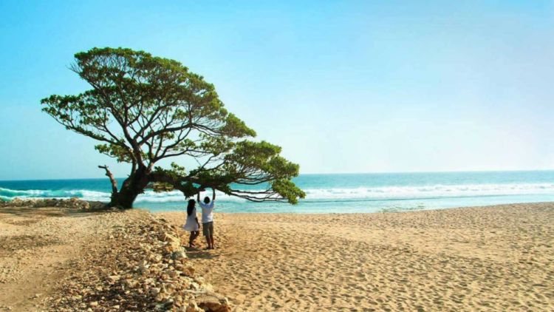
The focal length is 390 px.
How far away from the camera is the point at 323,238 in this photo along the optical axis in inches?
515

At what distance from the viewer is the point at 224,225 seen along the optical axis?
16.3 m

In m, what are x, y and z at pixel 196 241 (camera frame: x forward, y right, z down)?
(12.61, -2.64, 2.78)

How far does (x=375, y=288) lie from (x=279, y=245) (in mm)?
4316

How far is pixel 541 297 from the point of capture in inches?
295

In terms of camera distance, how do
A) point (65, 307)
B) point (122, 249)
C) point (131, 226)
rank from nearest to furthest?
point (65, 307)
point (122, 249)
point (131, 226)

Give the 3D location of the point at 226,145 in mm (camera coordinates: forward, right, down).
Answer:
(14195, -1857, -393)

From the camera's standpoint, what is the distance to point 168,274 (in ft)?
23.7

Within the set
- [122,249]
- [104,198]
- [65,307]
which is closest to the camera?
[65,307]

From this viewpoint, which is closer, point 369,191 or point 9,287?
point 9,287

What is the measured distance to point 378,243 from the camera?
12.5 meters

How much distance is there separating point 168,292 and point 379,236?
9324 millimetres

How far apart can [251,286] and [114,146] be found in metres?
11.3

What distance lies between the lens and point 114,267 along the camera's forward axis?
299 inches

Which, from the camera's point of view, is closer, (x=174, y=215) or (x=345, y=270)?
(x=345, y=270)

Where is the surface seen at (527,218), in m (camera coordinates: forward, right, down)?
(18.81, 12.16, 3.04)

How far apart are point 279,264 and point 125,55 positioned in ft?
30.9

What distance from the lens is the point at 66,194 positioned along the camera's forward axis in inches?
2197

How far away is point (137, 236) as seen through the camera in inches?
409

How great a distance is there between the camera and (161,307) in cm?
570

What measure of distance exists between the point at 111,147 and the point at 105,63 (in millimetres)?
3873

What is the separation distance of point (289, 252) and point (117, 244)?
4.53 meters

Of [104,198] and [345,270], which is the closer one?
[345,270]
